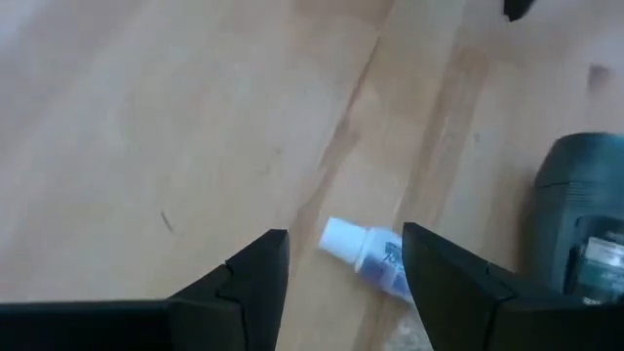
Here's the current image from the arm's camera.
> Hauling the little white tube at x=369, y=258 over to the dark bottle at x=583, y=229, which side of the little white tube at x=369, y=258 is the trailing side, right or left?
Left
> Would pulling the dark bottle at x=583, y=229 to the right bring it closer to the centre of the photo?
No
